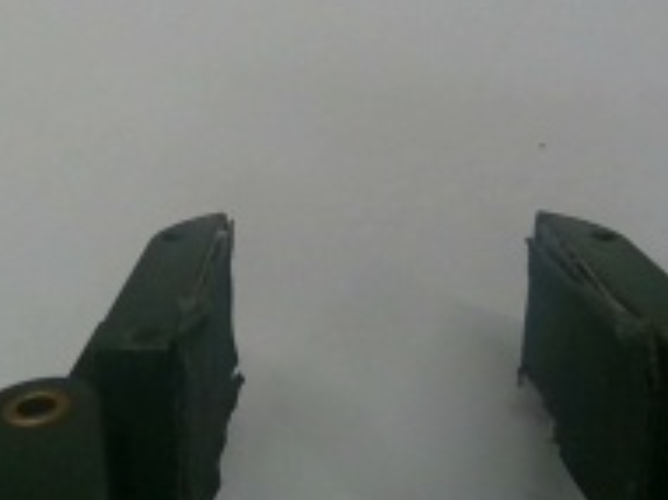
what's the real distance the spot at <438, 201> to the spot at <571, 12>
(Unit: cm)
about 5.5 centimetres
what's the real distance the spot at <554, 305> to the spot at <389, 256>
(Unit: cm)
about 4.7 centimetres
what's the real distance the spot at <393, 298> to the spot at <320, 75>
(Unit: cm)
about 5.4 centimetres
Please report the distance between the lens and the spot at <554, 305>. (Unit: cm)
about 8.5 centimetres
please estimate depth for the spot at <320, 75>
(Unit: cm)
about 15.4 centimetres
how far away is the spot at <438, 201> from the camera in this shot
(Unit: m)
about 0.134 metres
